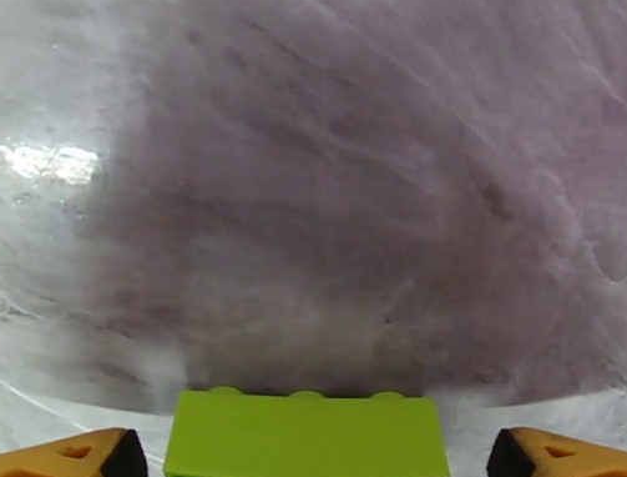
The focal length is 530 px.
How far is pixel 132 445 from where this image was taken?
0.088m

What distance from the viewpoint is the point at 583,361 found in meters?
0.097

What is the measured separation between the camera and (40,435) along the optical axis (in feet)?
0.364

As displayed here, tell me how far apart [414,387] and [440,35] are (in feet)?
0.215

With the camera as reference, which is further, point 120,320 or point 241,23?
point 120,320

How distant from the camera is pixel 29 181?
7.4 cm

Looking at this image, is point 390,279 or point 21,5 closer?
point 21,5

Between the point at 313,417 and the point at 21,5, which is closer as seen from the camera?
the point at 21,5

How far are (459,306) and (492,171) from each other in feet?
0.083

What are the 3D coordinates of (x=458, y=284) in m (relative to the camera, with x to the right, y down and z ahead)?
(0.024, 0.008, 0.085)

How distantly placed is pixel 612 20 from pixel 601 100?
0.013m

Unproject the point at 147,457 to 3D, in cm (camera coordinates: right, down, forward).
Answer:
(-3.9, 5.3, 11.3)

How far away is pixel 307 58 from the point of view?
6.6 centimetres

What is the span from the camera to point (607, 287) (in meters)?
0.087

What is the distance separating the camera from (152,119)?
7.0 centimetres

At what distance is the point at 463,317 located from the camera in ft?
0.291

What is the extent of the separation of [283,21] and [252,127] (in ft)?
0.050

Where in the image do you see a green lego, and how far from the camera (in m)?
(306, 440), 0.084 m
